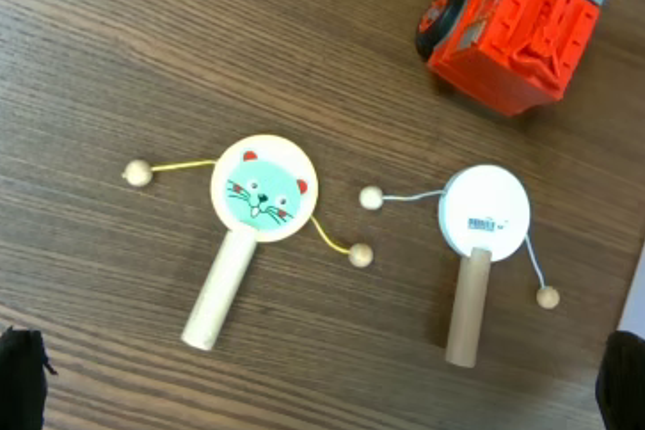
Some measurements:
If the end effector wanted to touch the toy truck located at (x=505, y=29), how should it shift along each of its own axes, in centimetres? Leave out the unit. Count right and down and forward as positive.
(7.3, -1.5, 16.4)

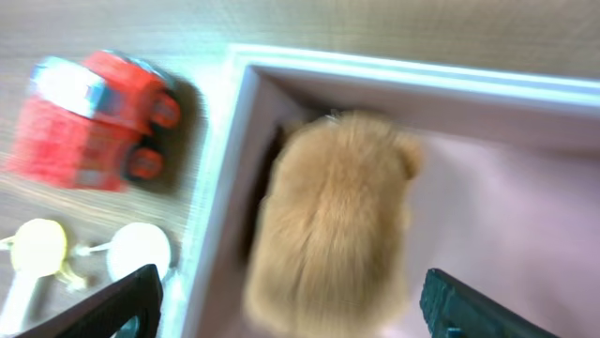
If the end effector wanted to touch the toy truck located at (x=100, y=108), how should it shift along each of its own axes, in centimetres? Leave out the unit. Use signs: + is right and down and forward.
(-12.7, -2.5, 12.0)

